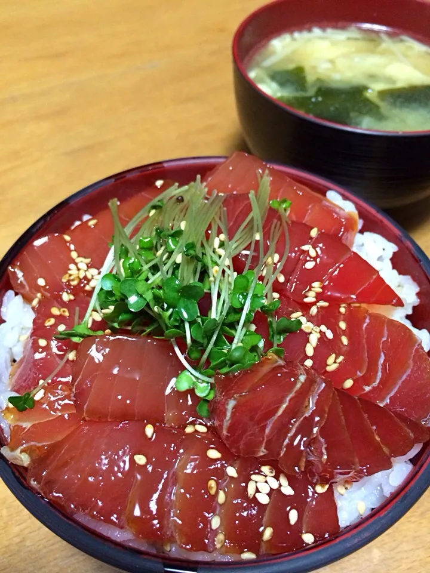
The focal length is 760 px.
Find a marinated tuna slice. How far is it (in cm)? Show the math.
Position in the image: (283, 188)
Opposite edges: (218, 166), (356, 228)
Apparent span = sqrt((356 - 218)^2 + (228 - 166)^2) = 151 px
Physical span ≈ 5.8 cm
Distance = focal length * physical span / apparent span = 760 * 5.8 / 151 = 29.2 cm
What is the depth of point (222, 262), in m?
0.26
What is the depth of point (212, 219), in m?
0.27
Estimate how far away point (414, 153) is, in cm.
29.7
